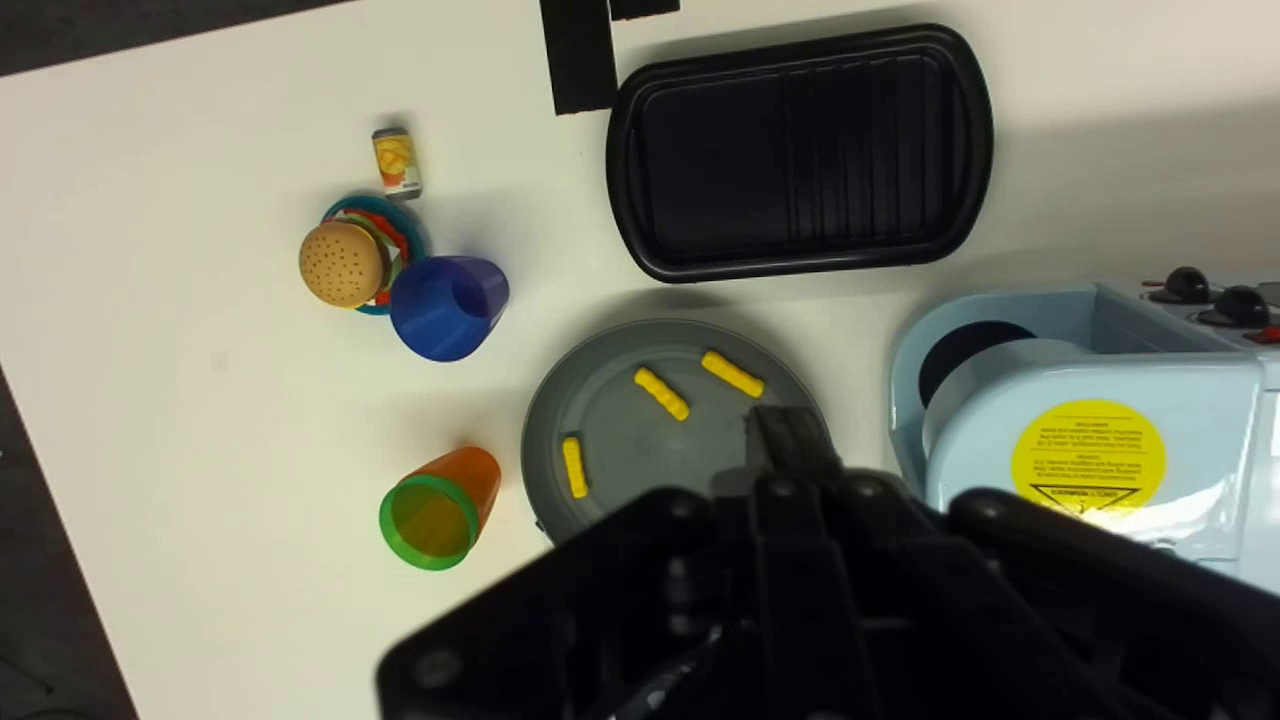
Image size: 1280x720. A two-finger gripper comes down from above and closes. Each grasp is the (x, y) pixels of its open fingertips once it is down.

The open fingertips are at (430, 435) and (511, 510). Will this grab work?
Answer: No

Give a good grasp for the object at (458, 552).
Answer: [[402, 471], [482, 545]]

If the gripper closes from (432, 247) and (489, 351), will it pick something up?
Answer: Yes

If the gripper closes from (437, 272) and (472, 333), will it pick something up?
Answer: No

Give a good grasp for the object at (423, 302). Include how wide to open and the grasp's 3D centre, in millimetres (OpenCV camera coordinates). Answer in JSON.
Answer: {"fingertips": [[427, 250], [482, 355]], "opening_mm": 90, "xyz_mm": [-145, -45, 566]}

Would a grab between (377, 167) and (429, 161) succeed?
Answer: Yes

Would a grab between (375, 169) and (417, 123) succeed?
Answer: Yes

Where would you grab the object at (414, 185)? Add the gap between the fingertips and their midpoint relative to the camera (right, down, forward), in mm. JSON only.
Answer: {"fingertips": [[370, 168], [437, 156]], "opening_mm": 60, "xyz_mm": [-191, -159, 586]}

